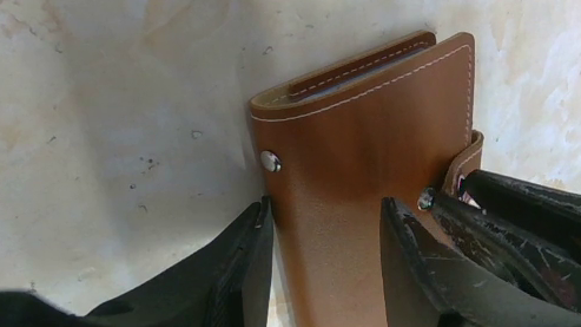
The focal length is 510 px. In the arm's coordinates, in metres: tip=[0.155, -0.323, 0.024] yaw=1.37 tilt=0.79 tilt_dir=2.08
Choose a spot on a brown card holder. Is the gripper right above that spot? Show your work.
Brown card holder: pixel (362, 126)
Spot straight below the gripper: (324, 210)
Offset right in the picture ≈ 0.011 m
Offset up in the picture ≈ 0.025 m
Picture right, in the arm's axes = (cos(yaw), sin(yaw)) = (cos(1.37), sin(1.37)) = (0.199, 0.980)
Picture up, in the arm's axes = (-sin(yaw), cos(yaw)) = (-0.980, 0.199)
Move = offset right · picture right + offset up · picture up = 0.011 · (0.199, 0.980) + 0.025 · (-0.980, 0.199) = (-0.022, 0.016) m
Target = tip + move = (0.155, -0.323) + (-0.022, 0.016) = (0.133, -0.307) m
Length of the move = √((-0.022)² + 0.016²) = 0.027 m
Lined up (within 0.02 m)? 0.027 ≥ 0.02, so no
